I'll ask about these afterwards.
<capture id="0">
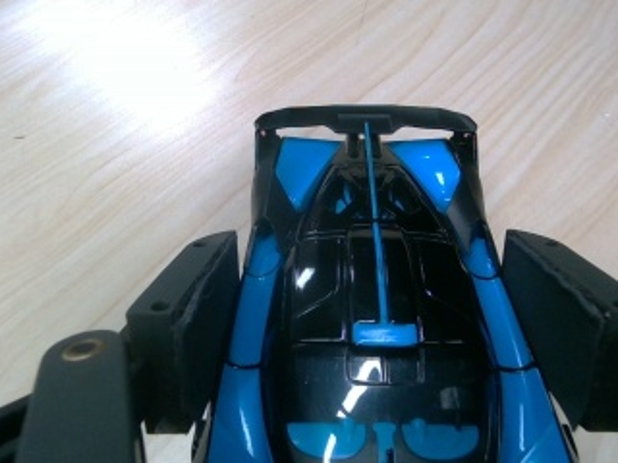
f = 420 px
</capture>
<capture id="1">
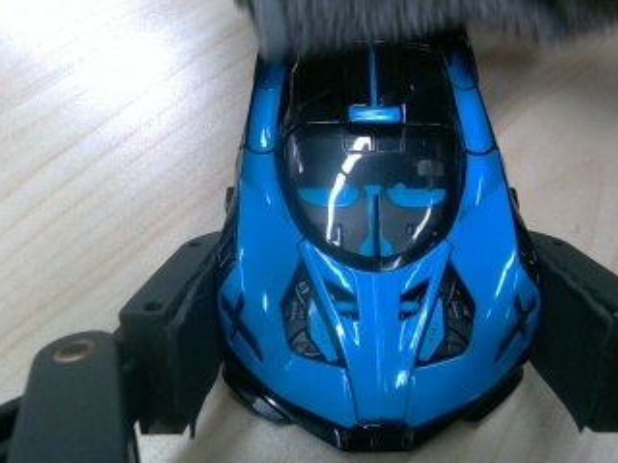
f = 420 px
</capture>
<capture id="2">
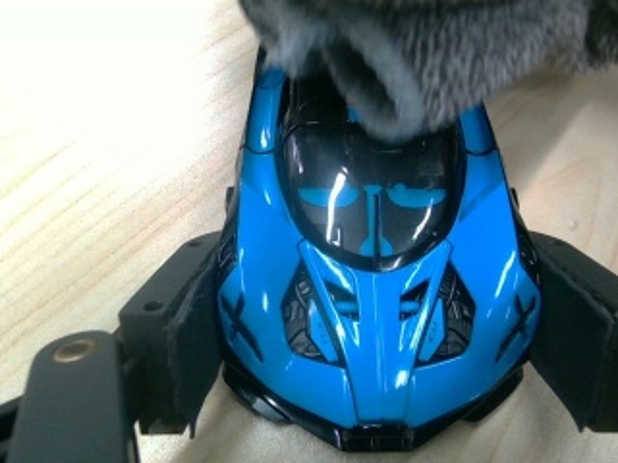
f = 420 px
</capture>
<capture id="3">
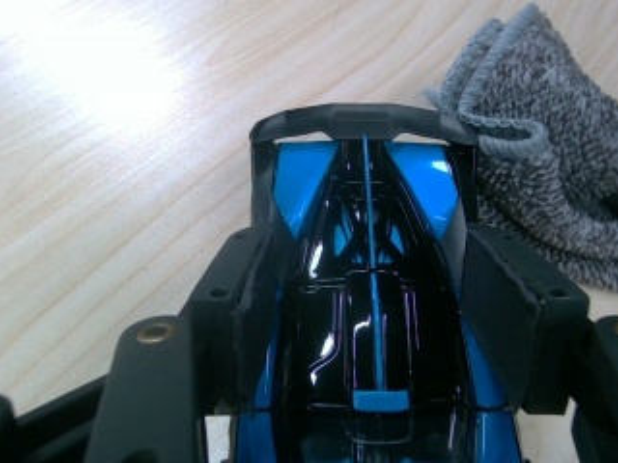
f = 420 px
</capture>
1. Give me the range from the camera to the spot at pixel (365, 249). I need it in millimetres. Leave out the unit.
98
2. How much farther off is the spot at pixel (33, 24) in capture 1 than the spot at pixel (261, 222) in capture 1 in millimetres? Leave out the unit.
89
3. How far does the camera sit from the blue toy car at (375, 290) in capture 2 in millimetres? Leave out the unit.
76
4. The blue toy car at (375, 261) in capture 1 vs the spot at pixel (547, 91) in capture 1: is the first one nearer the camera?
Yes.
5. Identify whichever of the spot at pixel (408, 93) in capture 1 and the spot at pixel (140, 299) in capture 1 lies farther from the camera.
spot at pixel (408, 93) in capture 1
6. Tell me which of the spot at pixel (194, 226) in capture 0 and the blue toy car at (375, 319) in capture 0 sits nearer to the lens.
blue toy car at (375, 319) in capture 0
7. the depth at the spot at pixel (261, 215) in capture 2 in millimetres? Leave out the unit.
84
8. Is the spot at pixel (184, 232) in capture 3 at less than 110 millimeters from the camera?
No.
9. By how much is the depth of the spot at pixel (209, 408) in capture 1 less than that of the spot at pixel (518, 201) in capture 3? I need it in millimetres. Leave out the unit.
35
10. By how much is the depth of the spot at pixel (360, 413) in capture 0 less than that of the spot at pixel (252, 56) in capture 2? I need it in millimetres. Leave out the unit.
86
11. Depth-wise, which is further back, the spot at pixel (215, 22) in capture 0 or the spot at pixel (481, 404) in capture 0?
spot at pixel (215, 22) in capture 0
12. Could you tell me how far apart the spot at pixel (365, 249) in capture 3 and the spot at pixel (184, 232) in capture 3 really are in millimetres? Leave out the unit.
75
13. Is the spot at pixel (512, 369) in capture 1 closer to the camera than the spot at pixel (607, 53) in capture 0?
Yes.
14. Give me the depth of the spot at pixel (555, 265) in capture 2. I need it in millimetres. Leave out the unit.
74
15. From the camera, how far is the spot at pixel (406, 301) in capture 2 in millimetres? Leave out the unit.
75
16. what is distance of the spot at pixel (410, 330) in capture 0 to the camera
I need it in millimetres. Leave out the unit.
77
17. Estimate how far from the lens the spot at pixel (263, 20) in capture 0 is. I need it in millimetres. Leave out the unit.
225
